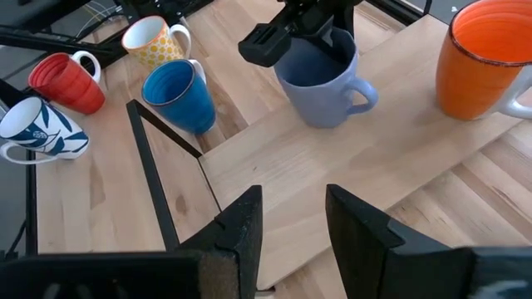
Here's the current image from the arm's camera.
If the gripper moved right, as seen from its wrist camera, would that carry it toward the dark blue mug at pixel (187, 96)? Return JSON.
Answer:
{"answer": "no"}
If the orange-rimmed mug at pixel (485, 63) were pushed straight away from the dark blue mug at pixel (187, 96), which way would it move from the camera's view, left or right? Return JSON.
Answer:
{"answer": "right"}
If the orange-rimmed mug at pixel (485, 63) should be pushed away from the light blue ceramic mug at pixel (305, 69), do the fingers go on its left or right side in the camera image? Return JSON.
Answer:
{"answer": "left"}
